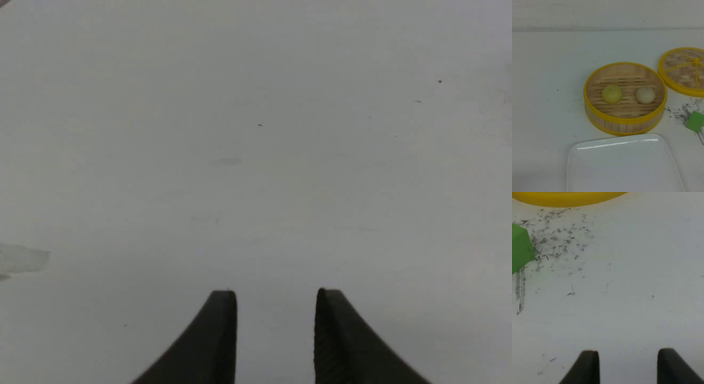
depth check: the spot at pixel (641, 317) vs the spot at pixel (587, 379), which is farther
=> spot at pixel (641, 317)
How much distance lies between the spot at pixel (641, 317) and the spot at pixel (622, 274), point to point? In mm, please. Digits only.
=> 57
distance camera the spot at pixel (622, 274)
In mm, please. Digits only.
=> 318
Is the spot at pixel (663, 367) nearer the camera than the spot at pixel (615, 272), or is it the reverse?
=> spot at pixel (663, 367)
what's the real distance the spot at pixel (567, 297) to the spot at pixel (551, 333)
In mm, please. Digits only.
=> 40
